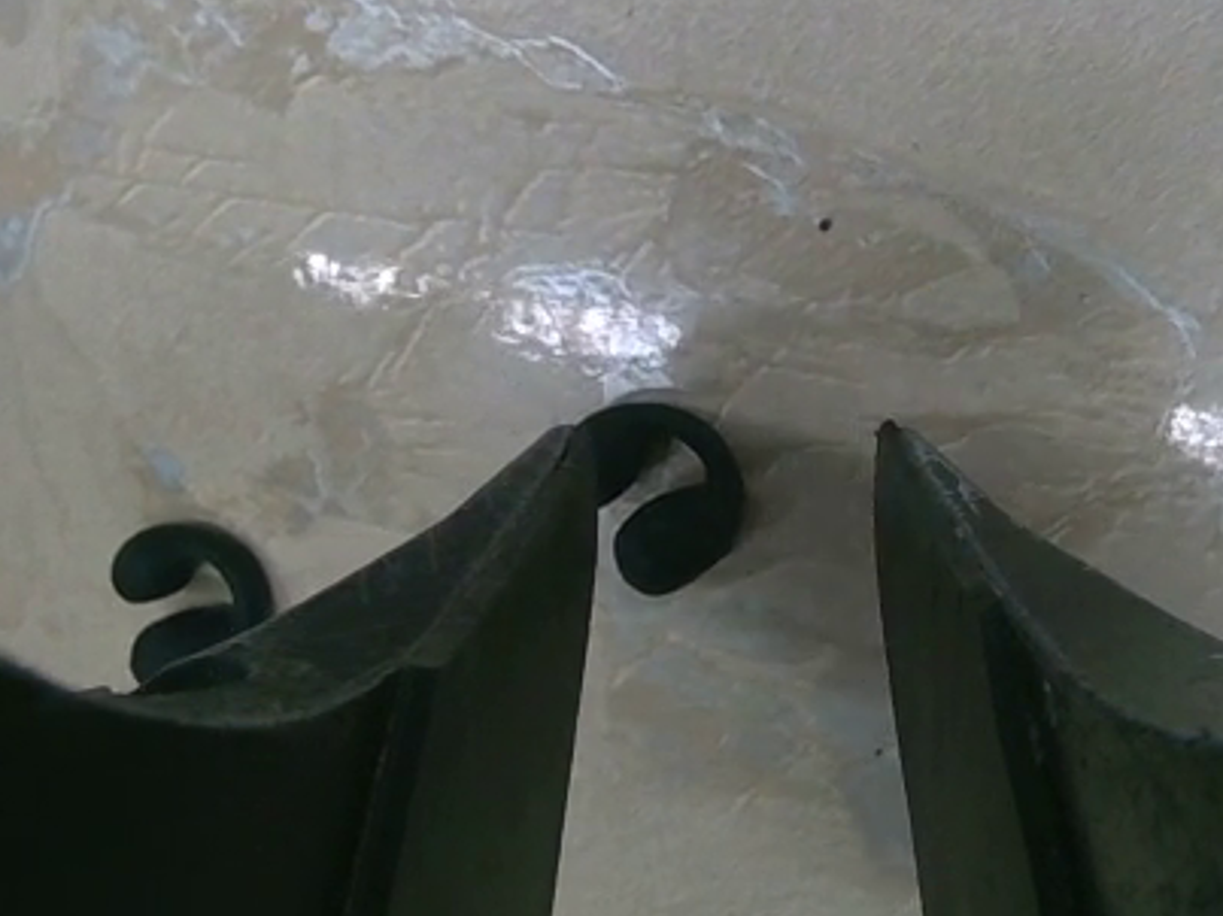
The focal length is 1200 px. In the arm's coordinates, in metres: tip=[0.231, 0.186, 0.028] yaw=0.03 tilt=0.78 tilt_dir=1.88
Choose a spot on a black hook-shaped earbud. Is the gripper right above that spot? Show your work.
Black hook-shaped earbud: at (238, 568)
Spot straight below the gripper: (767, 421)
Offset right in the image ≈ -0.086 m
Offset up in the image ≈ -0.028 m
Image right, in the arm's axes = (cos(yaw), sin(yaw)) = (cos(0.03), sin(0.03)) = (1.000, 0.030)
Image up, in the arm's axes = (-sin(yaw), cos(yaw)) = (-0.030, 1.000)
Move = offset right * image right + offset up * image up = -0.086 * (1.000, 0.030) + (-0.028) * (-0.030, 1.000) = (-0.085, -0.031) m
Goal = tip + move = (0.231, 0.186) + (-0.085, -0.031) = (0.146, 0.155) m
Distance to move = sqrt((-0.085)^2 + (-0.031)^2) = 0.090 m
Lined up (within 0.02 m)? 0.090 >= 0.02, so no
